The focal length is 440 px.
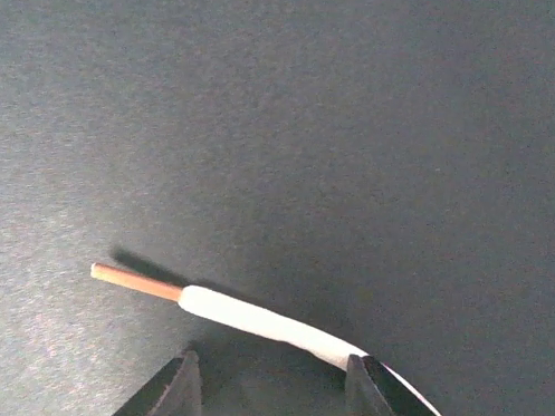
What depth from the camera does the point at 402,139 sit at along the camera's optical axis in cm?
9.4

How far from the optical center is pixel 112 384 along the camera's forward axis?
9.4 cm

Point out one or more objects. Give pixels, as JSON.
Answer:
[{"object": "lace", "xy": [255, 316]}]

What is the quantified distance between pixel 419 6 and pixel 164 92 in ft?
0.179

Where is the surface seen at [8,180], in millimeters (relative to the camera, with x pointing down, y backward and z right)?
(-6, -88, -55)

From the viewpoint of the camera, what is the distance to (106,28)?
86 mm

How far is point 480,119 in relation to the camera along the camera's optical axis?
0.311 ft

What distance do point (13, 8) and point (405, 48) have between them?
7.9 centimetres

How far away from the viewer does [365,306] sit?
3.82 inches

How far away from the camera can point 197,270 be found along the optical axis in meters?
0.093

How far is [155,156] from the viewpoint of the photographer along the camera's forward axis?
3.54 inches

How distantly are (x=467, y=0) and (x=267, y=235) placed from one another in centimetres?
6.3

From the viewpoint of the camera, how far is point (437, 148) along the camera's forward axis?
0.310 feet

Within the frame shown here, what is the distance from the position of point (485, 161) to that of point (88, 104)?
3.31 inches

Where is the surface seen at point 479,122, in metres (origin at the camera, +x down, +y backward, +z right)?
(-0.018, -0.095, 0.043)
